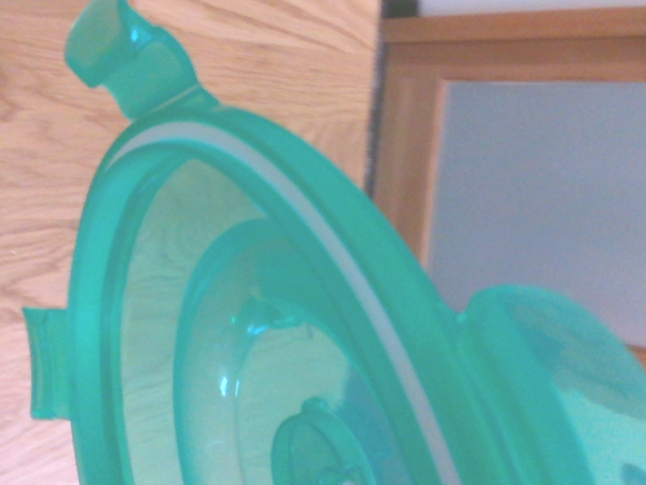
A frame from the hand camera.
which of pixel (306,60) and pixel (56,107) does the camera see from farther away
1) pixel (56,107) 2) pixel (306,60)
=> 2) pixel (306,60)
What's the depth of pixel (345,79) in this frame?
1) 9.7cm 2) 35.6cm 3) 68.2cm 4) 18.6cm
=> 3) 68.2cm
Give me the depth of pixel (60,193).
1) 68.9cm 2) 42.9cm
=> 2) 42.9cm
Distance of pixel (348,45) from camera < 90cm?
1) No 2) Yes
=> 2) Yes
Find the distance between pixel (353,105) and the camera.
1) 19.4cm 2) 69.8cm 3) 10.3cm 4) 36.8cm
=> 2) 69.8cm
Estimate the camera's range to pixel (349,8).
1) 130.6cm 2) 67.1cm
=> 2) 67.1cm
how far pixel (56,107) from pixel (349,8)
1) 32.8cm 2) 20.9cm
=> 1) 32.8cm
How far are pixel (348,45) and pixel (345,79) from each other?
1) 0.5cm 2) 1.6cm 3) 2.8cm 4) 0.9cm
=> 3) 2.8cm
